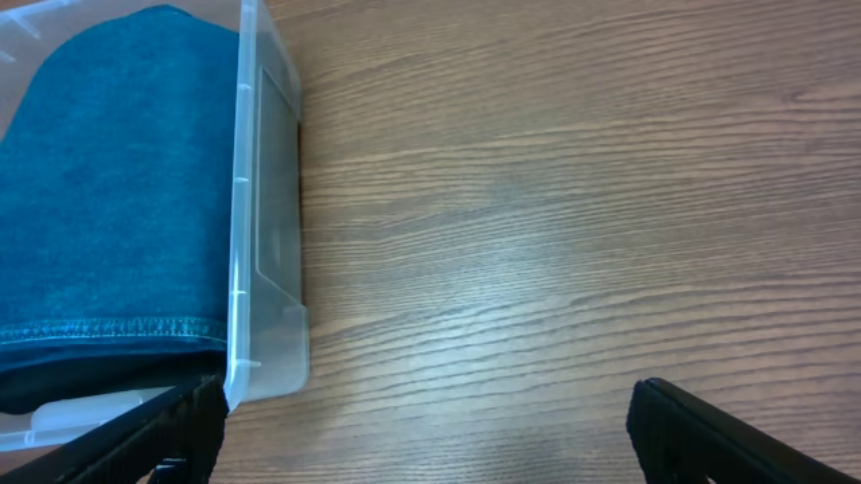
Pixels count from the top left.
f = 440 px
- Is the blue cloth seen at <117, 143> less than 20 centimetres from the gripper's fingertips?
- No.
